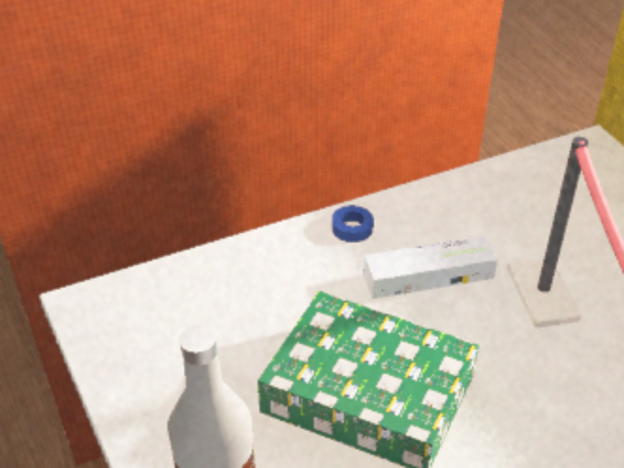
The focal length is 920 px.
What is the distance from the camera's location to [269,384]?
40.87 inches

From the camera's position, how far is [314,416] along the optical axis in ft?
3.40

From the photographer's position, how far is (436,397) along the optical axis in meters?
1.02

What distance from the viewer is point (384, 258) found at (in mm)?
1230

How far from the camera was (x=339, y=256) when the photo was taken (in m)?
1.29

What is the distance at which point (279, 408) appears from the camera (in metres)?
1.06

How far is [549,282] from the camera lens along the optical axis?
3.935 ft

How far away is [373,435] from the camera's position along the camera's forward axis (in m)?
1.01

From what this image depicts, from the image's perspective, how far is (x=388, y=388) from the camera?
103.2 centimetres

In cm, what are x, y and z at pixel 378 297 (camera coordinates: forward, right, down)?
(122.4, 9.0, 8.6)
